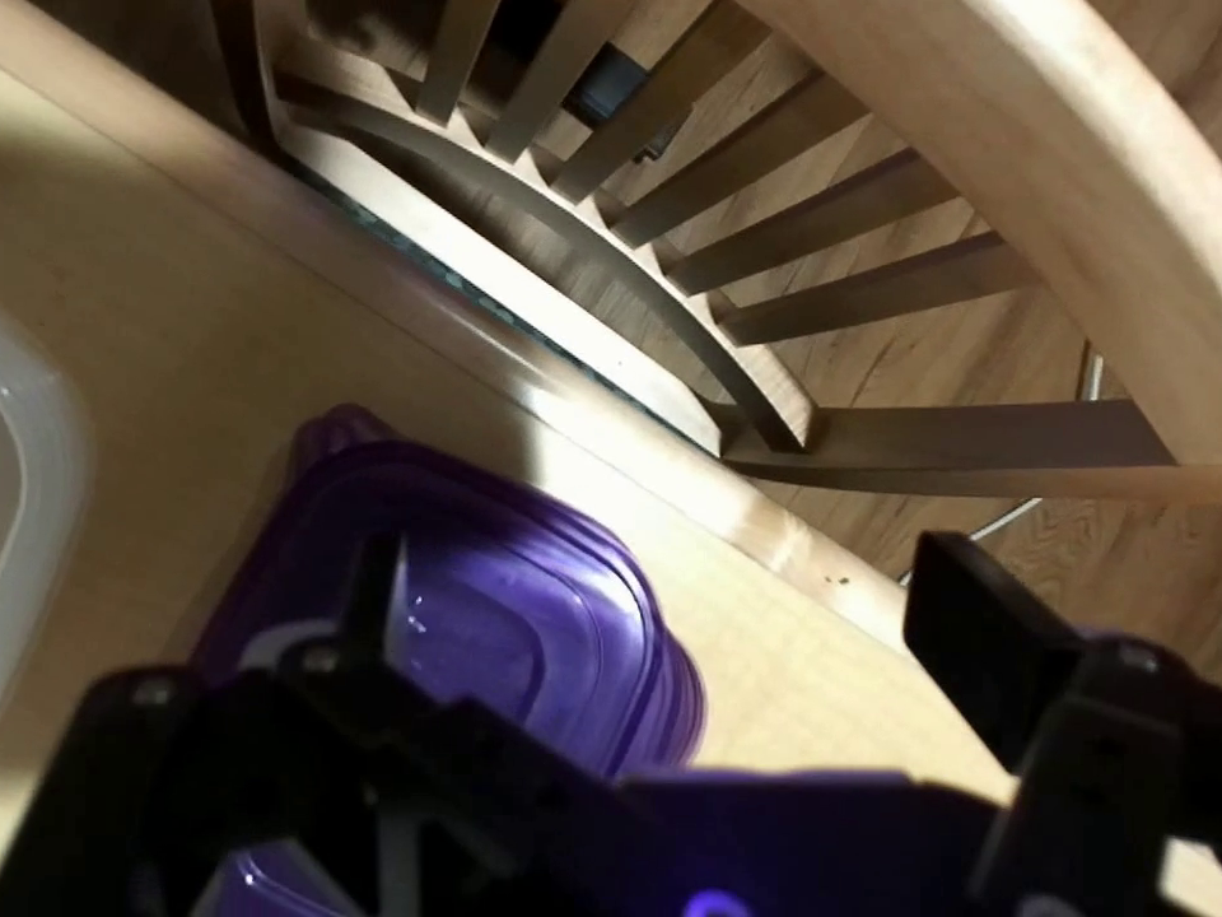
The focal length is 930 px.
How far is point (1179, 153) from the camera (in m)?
0.27
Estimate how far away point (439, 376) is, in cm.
36.6
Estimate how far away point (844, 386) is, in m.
1.19
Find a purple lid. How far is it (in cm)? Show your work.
Position in the image: (531, 632)
Endpoints: (262, 534), (696, 737)
Apparent size = sqrt((696 - 262)**2 + (737 - 534)**2) = 479 px
Real size ~ 19.5 cm
Depth = focal length * real size / apparent size = 930 * 19.5 / 479 = 37.9 cm
